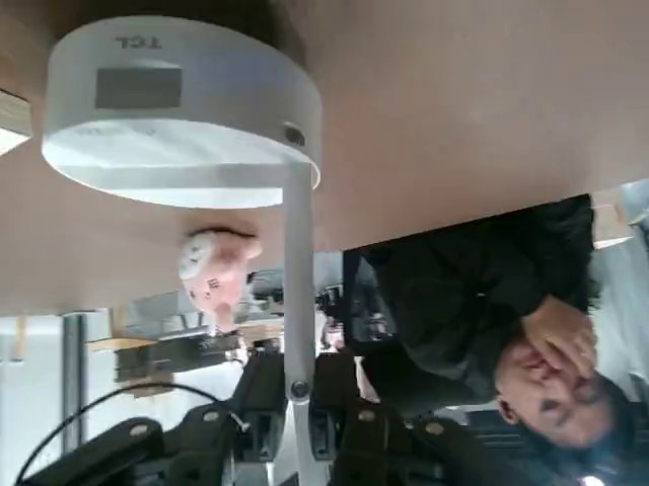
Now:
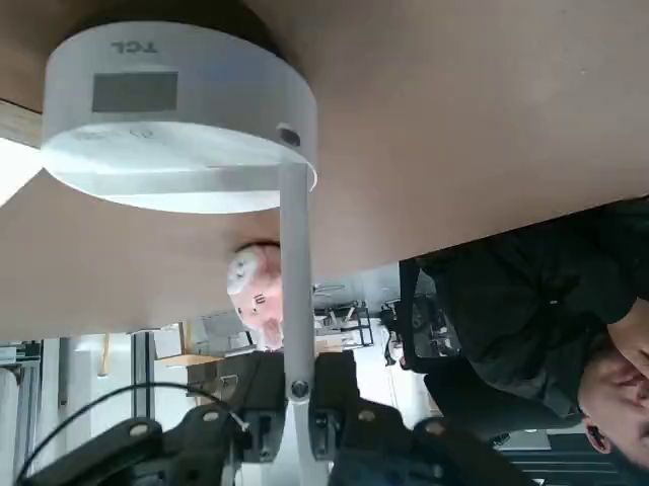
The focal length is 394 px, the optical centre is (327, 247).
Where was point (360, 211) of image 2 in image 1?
[316, 203]
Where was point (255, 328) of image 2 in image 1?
[208, 312]
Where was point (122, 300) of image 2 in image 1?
[58, 280]
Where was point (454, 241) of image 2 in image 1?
[398, 235]
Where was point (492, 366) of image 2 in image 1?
[424, 350]
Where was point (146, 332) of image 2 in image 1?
[79, 314]
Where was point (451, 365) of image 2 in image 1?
[386, 349]
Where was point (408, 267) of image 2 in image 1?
[351, 257]
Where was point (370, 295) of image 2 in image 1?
hidden
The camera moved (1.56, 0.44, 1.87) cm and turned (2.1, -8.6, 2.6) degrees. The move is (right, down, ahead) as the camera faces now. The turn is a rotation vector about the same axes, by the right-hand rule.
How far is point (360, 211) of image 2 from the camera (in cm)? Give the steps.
Match in image 1: (316, 203)
Lens distortion: small
Corrected for the turn = (316, 203) rotated by (-2.1, 8.6, -2.6) degrees = (374, 217)
Shift in x = 374 - 360 = 14 px
Pixels from centre = 374 - 327 = 47 px
Depth = (focal length × move right - pixels from centre × move ahead) / shift = (394 × 1.56 - 47 × 1.87) / 14 = (614.64 - 87.89) / 14 = 526.75 / 14 = 37.6 cm
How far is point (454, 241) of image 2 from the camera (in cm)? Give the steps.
Match in image 1: (398, 235)
Lens distortion: small
Corrected for the turn = (398, 235) rotated by (-2.1, 8.6, -2.6) degrees = (461, 245)
Shift in x = 461 - 454 = 7 px, too small to triangulate
Depth by eye ≈ 55.3 cm
